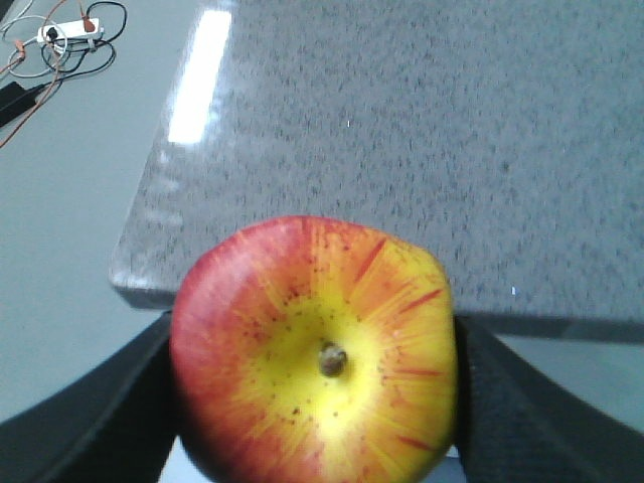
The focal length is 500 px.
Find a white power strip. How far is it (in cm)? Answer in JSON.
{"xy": [70, 29], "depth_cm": 174.7}
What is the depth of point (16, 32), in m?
1.792
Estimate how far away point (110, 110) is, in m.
1.575
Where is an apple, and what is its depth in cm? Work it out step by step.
Position in the image: (314, 346)
Endpoints: (170, 349), (455, 349)
Span in pixels = 455 - 170 = 285 px
Actual span ~ 5.6 cm
Depth = focal length * actual span / span in pixels = 500 * 5.6 / 285 = 9.8 cm
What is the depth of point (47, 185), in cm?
142.4
